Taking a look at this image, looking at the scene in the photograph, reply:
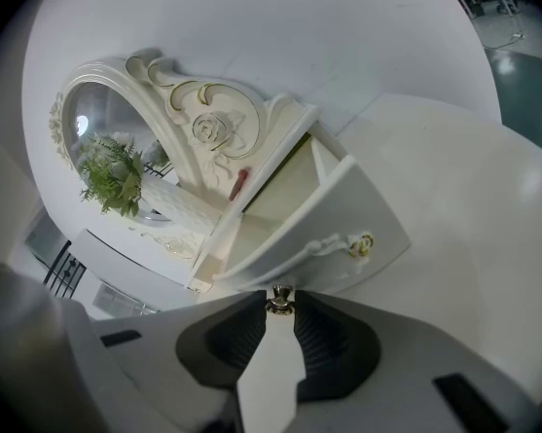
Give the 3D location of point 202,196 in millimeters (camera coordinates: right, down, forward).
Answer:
(-156, -47, 319)

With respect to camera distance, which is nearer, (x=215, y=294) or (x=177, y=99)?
(x=177, y=99)

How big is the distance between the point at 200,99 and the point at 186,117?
0.143 ft

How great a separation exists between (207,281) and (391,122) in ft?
2.11

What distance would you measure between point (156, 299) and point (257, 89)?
1.48 metres

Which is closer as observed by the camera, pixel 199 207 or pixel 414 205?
pixel 414 205

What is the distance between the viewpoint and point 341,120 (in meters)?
0.22

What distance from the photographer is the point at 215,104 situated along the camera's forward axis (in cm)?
20.5

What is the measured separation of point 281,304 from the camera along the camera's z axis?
0.327ft

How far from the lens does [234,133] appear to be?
0.23 metres

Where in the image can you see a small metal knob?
(279, 300)

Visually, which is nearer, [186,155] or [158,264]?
[186,155]

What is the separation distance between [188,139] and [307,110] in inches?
9.85

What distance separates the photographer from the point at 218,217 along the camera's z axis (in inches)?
12.20

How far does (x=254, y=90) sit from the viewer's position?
0.690ft

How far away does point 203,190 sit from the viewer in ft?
1.05

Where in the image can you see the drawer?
[292,196]

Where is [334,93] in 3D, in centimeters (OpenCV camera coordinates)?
(10.6, -21.2, 19.7)

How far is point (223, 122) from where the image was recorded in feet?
0.71
